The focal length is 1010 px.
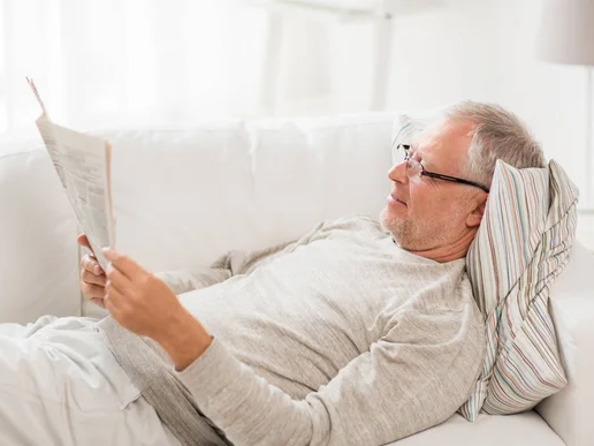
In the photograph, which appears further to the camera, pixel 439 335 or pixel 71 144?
pixel 439 335

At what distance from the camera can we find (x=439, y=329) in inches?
68.4

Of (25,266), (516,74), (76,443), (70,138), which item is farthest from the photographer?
(516,74)

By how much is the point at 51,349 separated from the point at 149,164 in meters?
0.52

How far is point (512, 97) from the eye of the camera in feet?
11.1

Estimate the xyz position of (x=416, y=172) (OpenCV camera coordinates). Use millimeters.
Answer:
(231, -98, 1950)

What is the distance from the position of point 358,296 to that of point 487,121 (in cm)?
43

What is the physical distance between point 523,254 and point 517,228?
48 mm

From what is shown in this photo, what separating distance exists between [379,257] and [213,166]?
0.44m

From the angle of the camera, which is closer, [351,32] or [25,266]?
[25,266]

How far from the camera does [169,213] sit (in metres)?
2.11

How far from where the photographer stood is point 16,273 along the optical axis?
2009 millimetres

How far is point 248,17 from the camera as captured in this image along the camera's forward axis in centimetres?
340

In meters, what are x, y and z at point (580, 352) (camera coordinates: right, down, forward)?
(0.49, 0.22, 1.72)

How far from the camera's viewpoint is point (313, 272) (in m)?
1.93

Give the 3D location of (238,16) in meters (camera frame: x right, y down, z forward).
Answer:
(-0.20, -0.69, 3.38)

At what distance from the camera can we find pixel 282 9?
3.37 meters

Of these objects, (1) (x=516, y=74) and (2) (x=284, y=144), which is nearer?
(2) (x=284, y=144)

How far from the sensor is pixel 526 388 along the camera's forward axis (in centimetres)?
175

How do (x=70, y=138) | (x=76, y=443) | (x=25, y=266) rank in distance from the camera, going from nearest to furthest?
(x=70, y=138) → (x=76, y=443) → (x=25, y=266)

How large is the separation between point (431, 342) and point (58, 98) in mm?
1845

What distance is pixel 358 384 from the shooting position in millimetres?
1646

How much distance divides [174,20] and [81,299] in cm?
143
